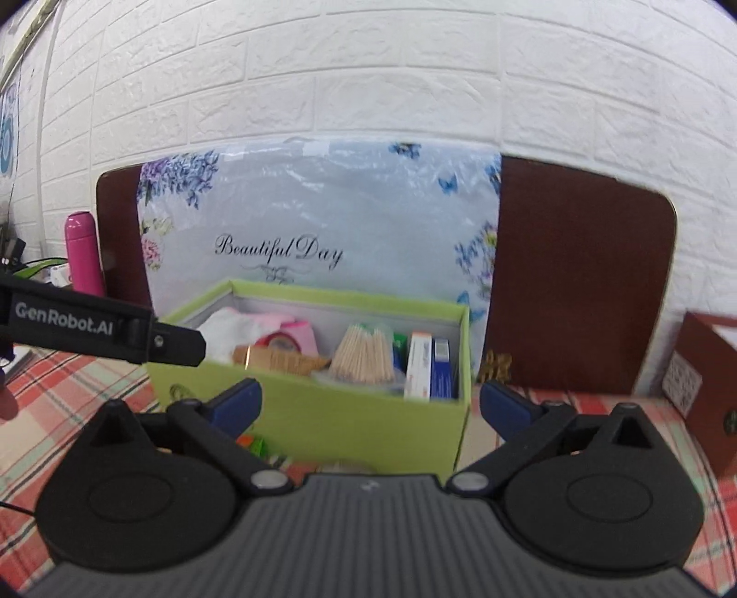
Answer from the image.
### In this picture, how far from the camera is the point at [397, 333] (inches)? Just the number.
13.9

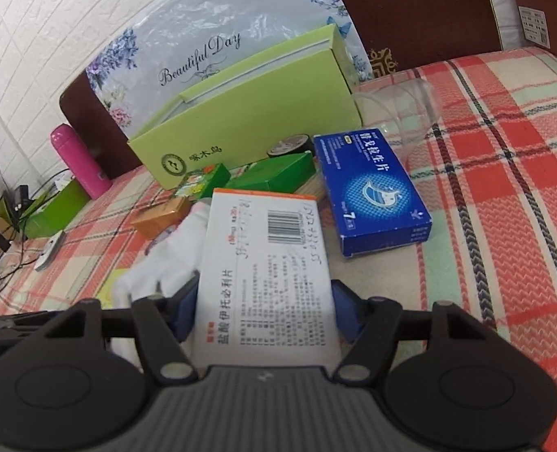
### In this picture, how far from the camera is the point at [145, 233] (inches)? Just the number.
12.5

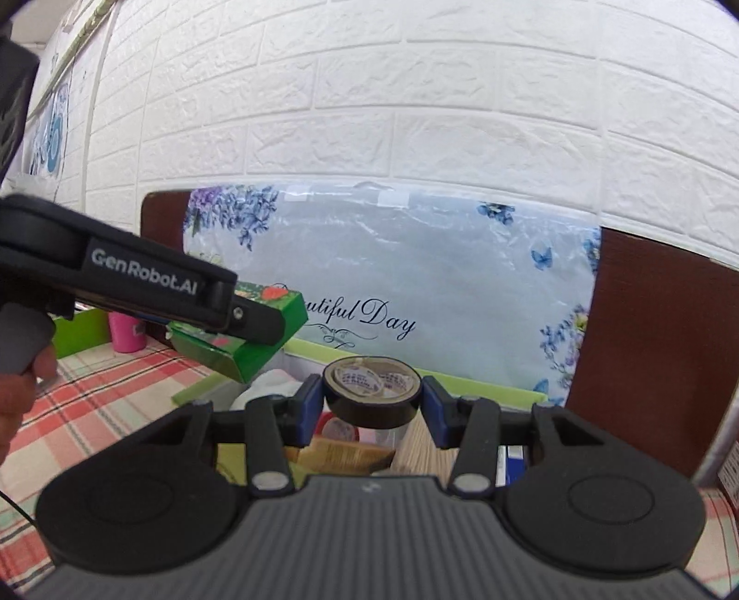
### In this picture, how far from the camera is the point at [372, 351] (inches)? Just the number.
13.5

